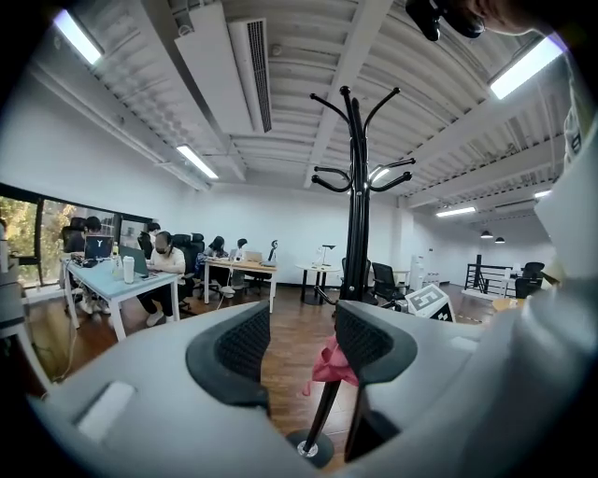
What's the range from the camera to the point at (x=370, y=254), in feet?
11.9

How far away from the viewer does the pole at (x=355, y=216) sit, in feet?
1.1

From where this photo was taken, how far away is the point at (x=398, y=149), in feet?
6.4

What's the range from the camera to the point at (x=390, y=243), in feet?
12.1

